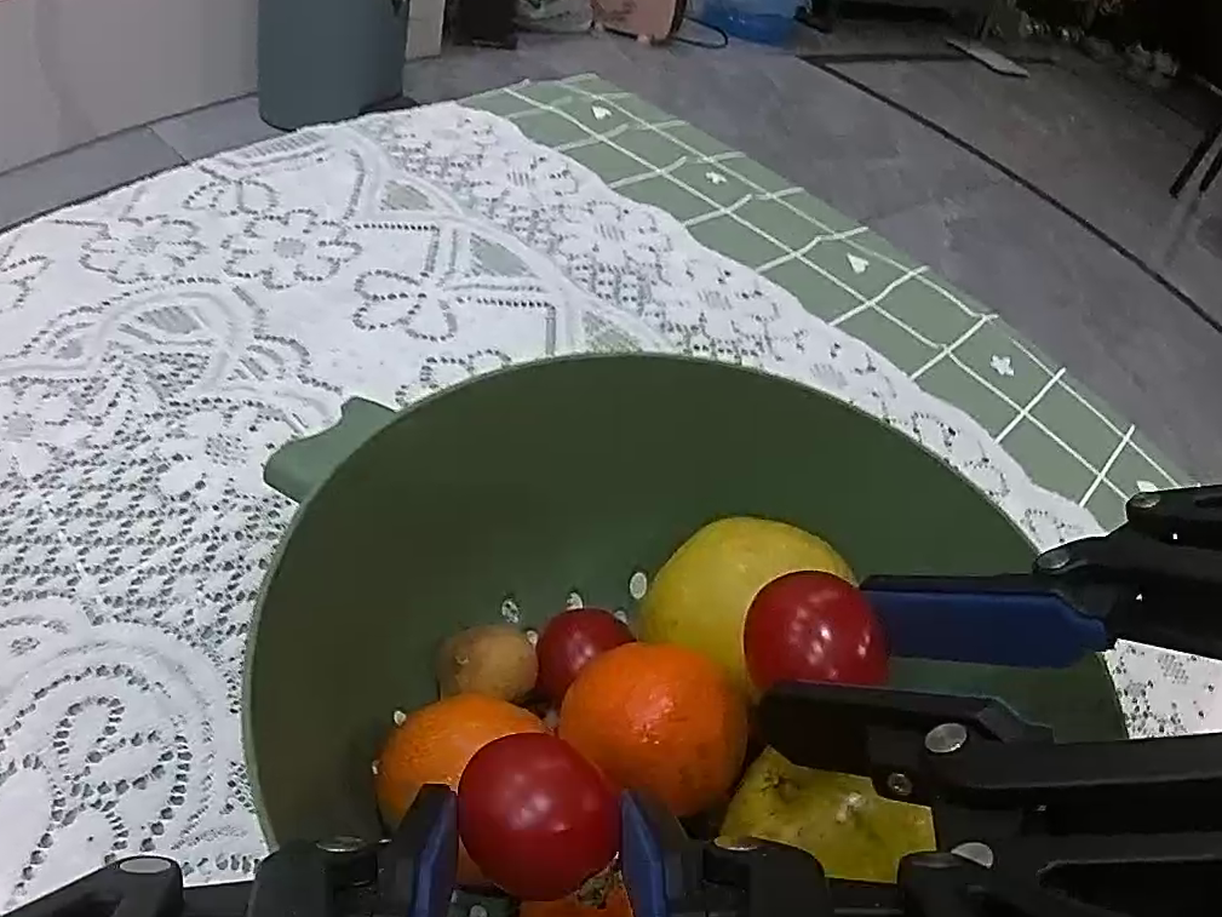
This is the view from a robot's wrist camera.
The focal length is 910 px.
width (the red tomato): 26 millimeters.
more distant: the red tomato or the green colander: The green colander.
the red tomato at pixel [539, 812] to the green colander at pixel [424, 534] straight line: 98 millimeters.
